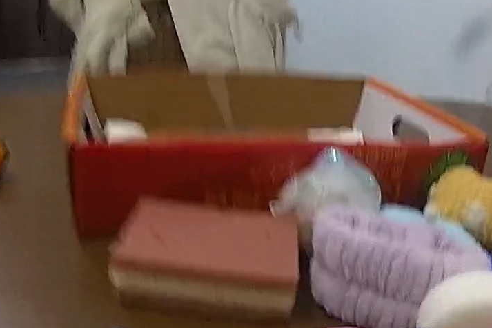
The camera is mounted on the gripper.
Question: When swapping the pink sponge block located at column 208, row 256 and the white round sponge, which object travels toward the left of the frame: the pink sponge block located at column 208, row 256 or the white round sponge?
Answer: the white round sponge

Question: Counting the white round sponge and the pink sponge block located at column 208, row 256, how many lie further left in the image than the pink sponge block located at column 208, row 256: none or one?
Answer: none

